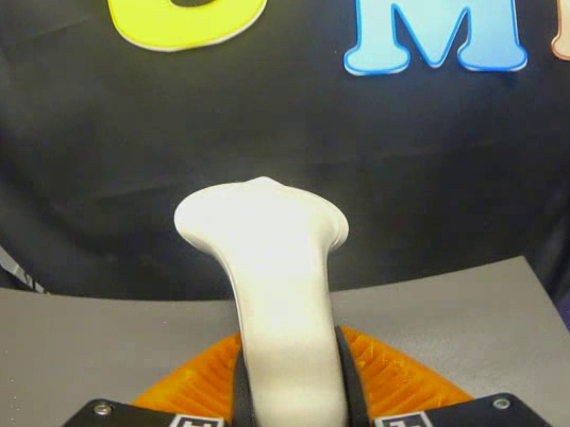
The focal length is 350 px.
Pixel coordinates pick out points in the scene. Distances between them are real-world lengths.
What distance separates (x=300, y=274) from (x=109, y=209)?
599mm

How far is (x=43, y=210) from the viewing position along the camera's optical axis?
1.967 ft

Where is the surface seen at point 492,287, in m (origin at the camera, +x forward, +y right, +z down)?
(0.196, 0.135, 0.059)

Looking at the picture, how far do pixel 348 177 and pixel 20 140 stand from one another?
0.639 m

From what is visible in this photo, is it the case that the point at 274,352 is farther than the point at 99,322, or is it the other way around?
the point at 99,322

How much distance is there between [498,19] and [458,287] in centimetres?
56.9

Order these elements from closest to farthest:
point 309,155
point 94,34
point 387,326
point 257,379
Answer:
point 257,379 < point 387,326 < point 94,34 < point 309,155

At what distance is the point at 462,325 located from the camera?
17.8 centimetres

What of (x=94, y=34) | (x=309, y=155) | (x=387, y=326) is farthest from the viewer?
(x=309, y=155)

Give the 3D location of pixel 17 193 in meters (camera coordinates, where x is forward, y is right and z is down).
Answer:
(0.562, -0.551, -0.031)

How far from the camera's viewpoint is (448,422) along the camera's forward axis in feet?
0.212

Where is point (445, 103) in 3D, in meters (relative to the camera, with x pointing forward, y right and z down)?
(0.561, 0.294, -0.227)

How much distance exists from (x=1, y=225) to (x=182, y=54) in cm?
57.0

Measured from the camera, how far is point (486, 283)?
20.0 cm

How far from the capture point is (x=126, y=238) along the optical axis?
0.677m

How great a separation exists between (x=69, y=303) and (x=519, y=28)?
0.776 metres

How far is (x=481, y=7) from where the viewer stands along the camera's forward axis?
0.431 meters

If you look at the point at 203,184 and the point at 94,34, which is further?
the point at 203,184

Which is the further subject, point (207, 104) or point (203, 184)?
point (203, 184)

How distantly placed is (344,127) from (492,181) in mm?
373

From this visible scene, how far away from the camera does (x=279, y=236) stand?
159mm

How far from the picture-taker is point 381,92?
0.556m

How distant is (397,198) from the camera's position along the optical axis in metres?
0.687
